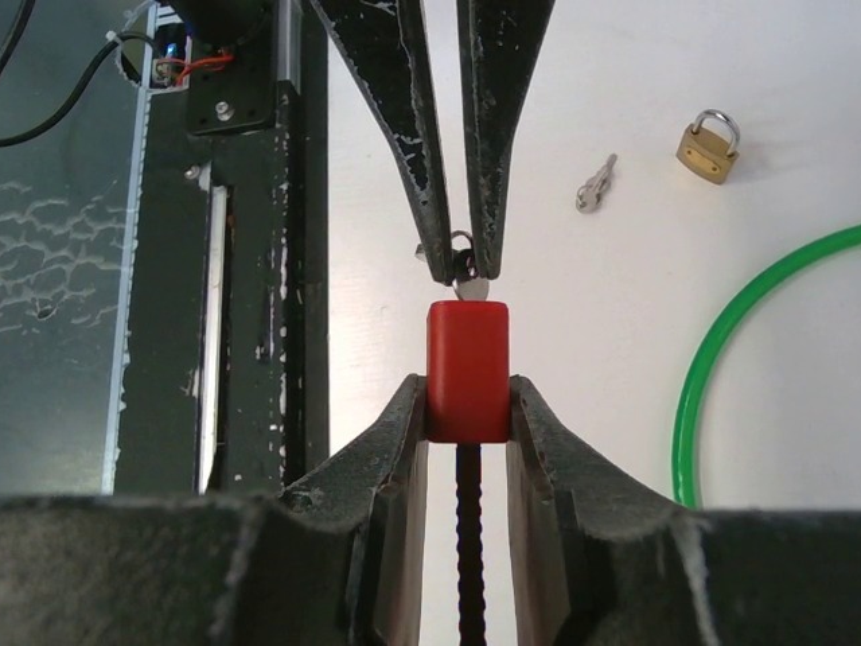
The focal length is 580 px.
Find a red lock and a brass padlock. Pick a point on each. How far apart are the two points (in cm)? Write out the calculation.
Red lock: at (470, 393), depth ≈ 12.1 cm
Brass padlock: at (708, 154), depth ≈ 37.0 cm
Offset in the image plane ≈ 19.4 cm
Depth offset = 37.0 - 12.1 = 24.9 cm
Total distance = √(offset in the image plane² + depth offset²) = √(19.4² + 24.9²) = 31.6 cm
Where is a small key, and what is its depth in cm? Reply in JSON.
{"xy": [588, 195], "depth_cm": 39.3}
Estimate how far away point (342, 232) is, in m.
0.416
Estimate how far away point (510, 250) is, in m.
0.396
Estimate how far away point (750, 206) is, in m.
0.381
